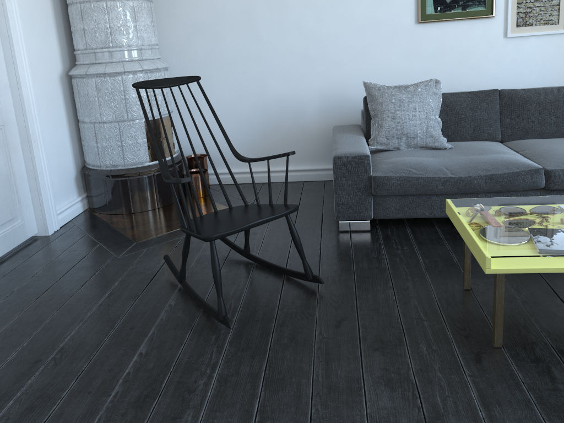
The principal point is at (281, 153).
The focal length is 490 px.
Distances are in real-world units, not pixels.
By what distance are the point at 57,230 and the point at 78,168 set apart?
55 centimetres

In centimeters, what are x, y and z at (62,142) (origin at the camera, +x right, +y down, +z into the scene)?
(-157, -8, 348)

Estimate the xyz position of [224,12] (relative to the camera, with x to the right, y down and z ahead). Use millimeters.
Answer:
(-450, -1112, 3833)

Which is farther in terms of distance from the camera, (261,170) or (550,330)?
(261,170)

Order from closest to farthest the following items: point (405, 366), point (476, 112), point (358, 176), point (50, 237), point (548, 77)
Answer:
1. point (405, 366)
2. point (358, 176)
3. point (50, 237)
4. point (476, 112)
5. point (548, 77)

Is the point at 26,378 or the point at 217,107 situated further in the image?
the point at 217,107

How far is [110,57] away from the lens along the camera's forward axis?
337 centimetres

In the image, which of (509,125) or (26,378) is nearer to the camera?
(26,378)

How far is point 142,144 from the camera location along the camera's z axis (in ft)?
11.5

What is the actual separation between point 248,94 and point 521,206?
28.9ft

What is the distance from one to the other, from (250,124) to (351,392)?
2.67 meters

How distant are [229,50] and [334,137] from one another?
1188mm

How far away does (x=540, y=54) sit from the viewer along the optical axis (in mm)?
3664

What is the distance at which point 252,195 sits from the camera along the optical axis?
149 inches

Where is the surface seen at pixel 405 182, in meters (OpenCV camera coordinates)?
(0.71, 0.16, 2.79)

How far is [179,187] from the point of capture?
2.10 meters

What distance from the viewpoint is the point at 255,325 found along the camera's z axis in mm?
2036

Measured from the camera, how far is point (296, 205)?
7.46 ft

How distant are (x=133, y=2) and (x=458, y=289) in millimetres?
2752

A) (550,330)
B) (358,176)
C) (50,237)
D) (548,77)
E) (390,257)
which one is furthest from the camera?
(548,77)

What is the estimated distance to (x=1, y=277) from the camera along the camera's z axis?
2.65 meters

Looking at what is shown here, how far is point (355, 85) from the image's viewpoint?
12.7 ft

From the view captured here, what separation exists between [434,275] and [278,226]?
1087 mm
